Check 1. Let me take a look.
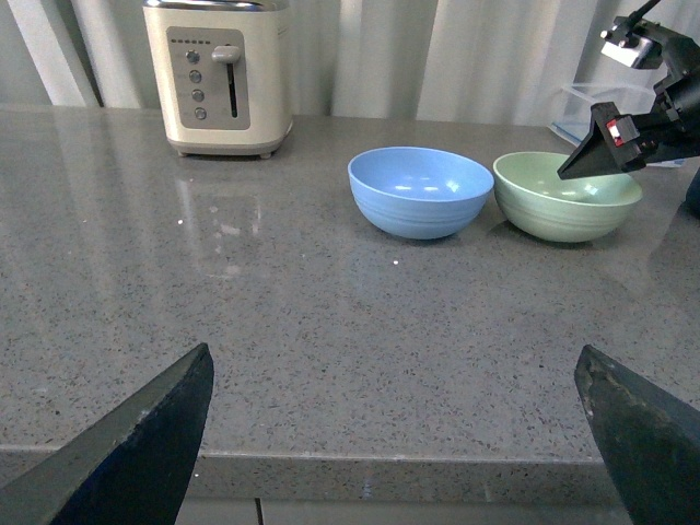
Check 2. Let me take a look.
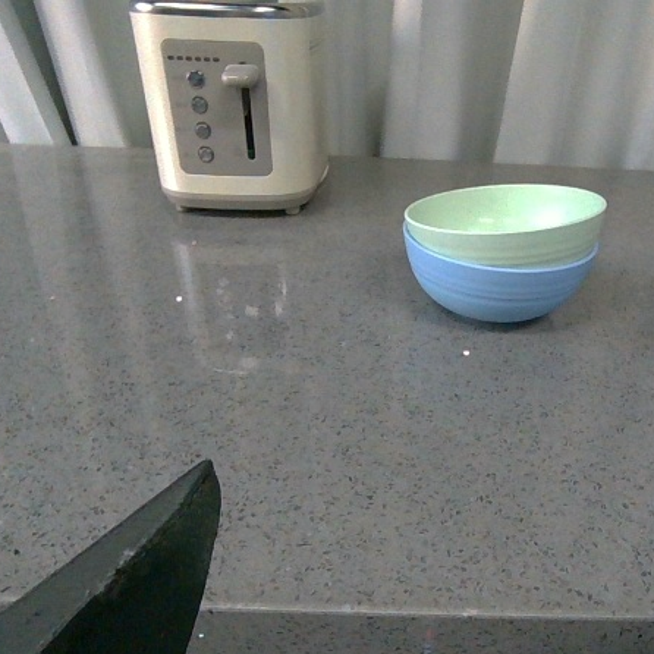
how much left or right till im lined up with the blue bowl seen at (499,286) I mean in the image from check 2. right 5.1 centimetres
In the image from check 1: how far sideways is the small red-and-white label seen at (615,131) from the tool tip right 21.8 centimetres
